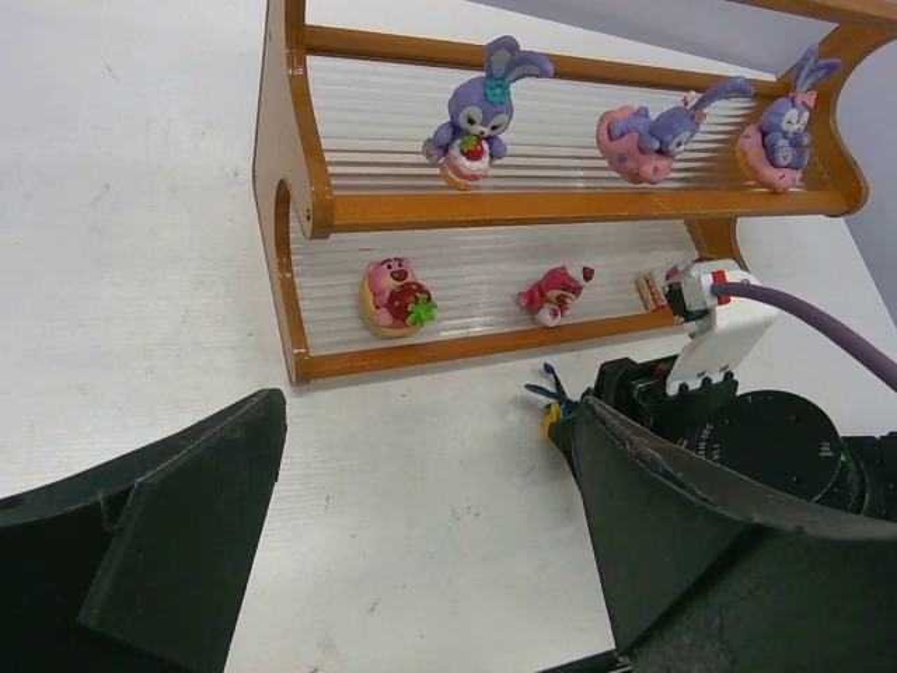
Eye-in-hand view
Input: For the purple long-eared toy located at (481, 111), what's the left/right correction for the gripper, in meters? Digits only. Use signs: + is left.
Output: -0.021
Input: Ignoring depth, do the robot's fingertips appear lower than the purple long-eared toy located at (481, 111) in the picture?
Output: yes
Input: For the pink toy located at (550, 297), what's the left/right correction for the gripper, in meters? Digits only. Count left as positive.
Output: -0.091
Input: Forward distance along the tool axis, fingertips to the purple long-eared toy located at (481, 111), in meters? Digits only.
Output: 0.202
